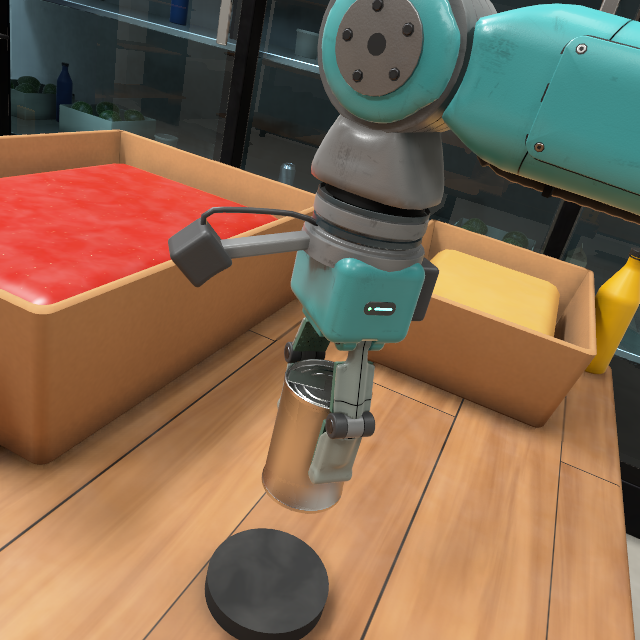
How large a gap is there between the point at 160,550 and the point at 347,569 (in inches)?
6.45

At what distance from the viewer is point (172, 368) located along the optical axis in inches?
27.12

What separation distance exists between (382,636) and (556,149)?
397 mm

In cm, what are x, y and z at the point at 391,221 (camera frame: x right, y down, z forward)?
(3.6, -5.0, 29.1)

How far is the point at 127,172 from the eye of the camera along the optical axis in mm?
964

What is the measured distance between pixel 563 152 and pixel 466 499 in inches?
19.01

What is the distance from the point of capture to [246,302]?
2.639ft

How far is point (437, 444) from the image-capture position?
715 mm

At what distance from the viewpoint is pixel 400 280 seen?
30.5 centimetres

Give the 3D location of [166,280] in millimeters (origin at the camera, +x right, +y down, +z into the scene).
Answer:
(-155, -40, 583)

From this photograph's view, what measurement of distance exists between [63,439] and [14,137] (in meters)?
0.554

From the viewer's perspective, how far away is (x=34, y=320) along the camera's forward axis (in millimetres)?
448

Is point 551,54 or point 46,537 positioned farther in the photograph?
point 46,537

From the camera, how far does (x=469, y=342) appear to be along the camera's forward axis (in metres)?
0.781

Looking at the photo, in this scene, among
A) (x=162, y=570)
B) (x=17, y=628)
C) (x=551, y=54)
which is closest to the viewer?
(x=551, y=54)

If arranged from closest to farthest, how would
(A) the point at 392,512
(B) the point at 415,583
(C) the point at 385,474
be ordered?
(B) the point at 415,583, (A) the point at 392,512, (C) the point at 385,474

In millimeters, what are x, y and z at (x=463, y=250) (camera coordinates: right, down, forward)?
(284, -138, 1145)

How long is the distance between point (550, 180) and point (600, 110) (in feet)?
0.116

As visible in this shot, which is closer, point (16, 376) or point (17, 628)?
point (17, 628)

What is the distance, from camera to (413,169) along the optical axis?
28.0 cm

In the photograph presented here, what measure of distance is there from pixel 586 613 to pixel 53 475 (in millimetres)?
507

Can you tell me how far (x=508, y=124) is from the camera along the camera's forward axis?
0.244m
